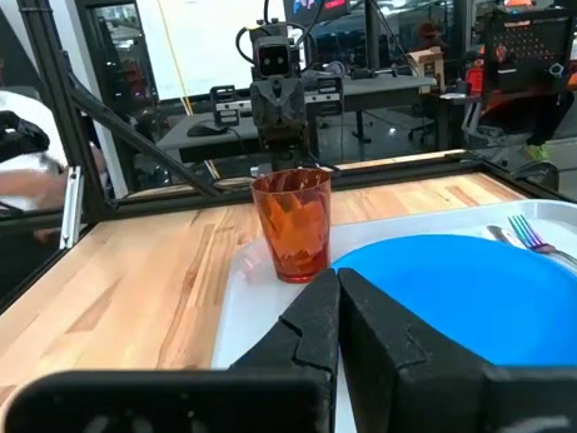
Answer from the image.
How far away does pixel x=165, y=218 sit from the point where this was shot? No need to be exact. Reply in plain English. About 70 centimeters.
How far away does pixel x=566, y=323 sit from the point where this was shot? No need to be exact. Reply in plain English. About 33 centimeters.
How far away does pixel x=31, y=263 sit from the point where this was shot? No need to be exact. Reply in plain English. About 63 centimeters.
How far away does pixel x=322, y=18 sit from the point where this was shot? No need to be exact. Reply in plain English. About 110 centimeters.
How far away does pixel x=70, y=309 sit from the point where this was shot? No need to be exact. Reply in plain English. About 46 centimeters.
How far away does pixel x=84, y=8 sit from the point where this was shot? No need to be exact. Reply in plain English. About 286 centimeters.
